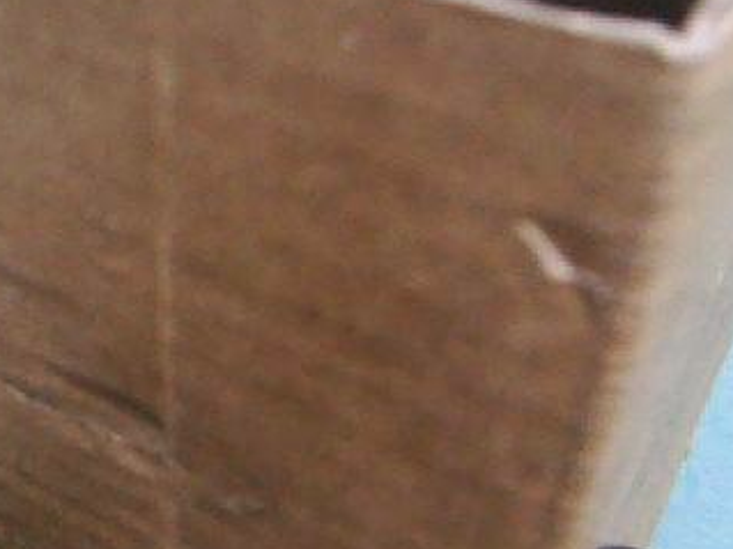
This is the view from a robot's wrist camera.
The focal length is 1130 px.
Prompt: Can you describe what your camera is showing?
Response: It's a blurry close-up of a brown, wood-like or cardboard-like surface with a pale edge on the right and a bit of light blue beyond it.

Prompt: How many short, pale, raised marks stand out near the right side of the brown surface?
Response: One short pale mark stands out there.

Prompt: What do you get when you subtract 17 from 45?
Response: Subtracting 17 from 45 gives 28.

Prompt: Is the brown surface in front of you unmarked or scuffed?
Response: Scuffed and creased

Prompt: Is the distance from the camera to point <720, 449> greater than the distance to the box at <219, 240>? Answer in JSON.
Response: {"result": true}

